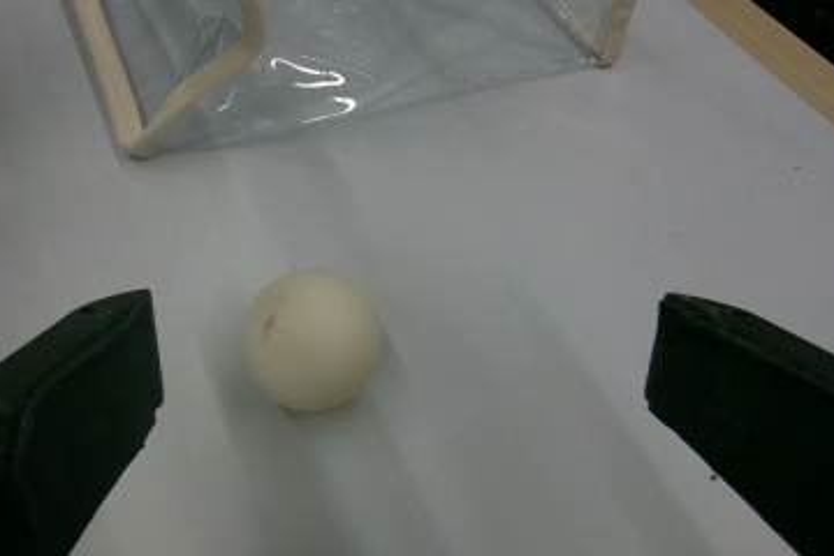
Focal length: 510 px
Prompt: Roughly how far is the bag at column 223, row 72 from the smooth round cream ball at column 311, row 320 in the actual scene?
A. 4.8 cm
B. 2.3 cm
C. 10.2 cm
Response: C

